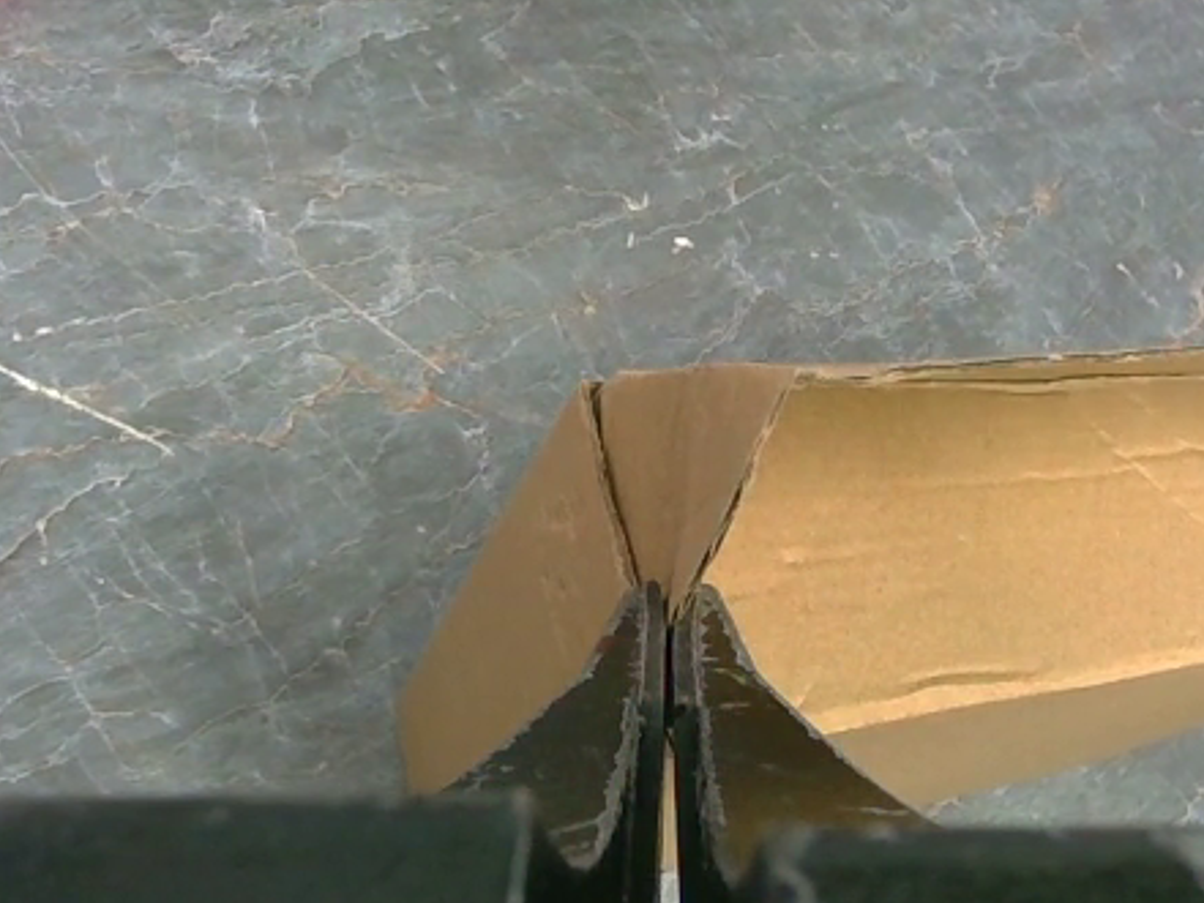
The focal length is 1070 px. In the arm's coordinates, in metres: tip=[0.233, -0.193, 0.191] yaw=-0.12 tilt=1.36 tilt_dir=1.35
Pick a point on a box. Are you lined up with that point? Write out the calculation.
Box: at (1006, 571)
Going straight down, the gripper lands at: (394, 813)
Gap right in the image: about 0.067 m
Gap up in the image: about 0.020 m
Image right, in the arm's axes = (cos(yaw), sin(yaw)) = (cos(-0.12), sin(-0.12)) = (0.993, -0.120)
Image up, in the arm's axes = (-sin(yaw), cos(yaw)) = (0.120, 0.993)
Move = gap right * image right + gap up * image up = 0.067 * (0.993, -0.120) + 0.020 * (0.120, 0.993) = (0.069, 0.012) m
Goal = tip + move = (0.233, -0.193) + (0.069, 0.012) = (0.302, -0.181) m
Length of the move = sqrt(0.069^2 + 0.012^2) = 0.070 m
Lined up (within 0.02 m)? 0.070 >= 0.02, so no
